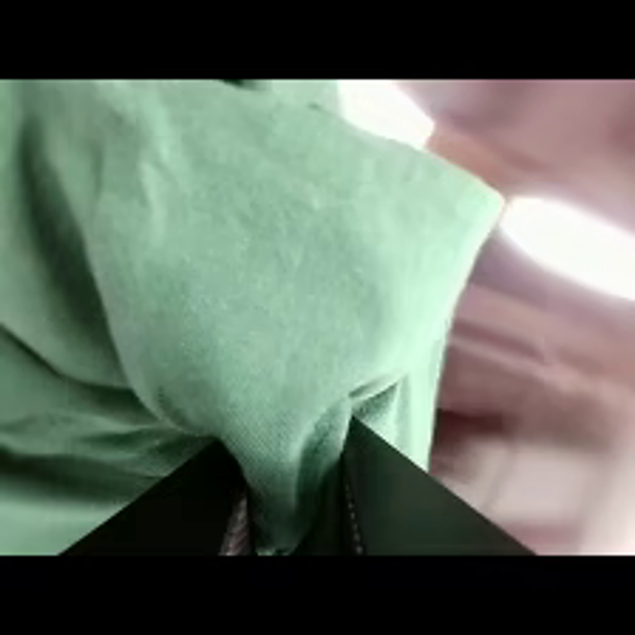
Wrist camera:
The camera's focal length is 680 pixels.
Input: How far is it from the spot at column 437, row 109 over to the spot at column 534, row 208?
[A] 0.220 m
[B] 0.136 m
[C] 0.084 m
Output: [C] 0.084 m
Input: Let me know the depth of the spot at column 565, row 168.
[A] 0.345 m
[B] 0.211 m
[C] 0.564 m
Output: [A] 0.345 m
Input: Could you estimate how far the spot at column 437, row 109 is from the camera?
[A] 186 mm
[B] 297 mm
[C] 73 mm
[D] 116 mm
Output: [B] 297 mm
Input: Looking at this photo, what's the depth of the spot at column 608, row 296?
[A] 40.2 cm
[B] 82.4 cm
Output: [A] 40.2 cm
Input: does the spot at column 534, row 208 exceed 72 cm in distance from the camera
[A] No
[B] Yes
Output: [A] No
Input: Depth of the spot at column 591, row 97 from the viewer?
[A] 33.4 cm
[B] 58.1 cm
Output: [A] 33.4 cm
